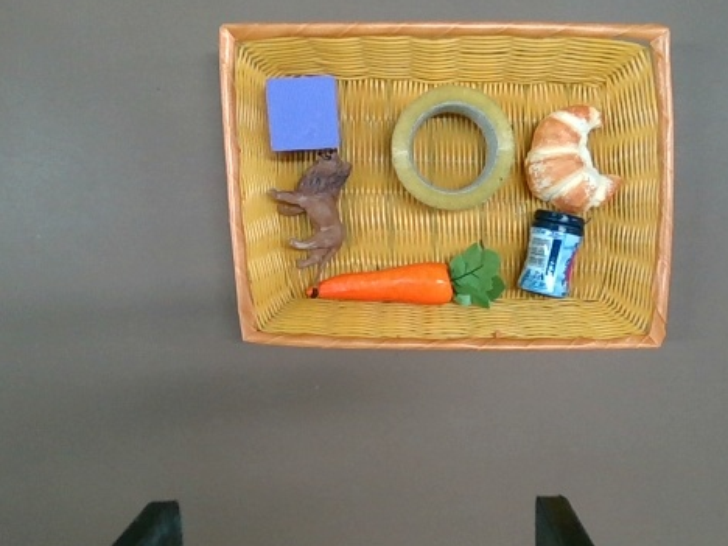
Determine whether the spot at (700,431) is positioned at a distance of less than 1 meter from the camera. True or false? true
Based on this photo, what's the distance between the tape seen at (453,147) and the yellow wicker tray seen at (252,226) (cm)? approx 20.7 centimeters
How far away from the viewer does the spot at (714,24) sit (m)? I'd estimate 0.560 meters.
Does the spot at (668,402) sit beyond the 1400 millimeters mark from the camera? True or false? false
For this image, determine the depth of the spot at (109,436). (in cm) That's 64.4 centimeters.
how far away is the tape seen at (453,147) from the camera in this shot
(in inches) Its depth is about 23.2 inches.
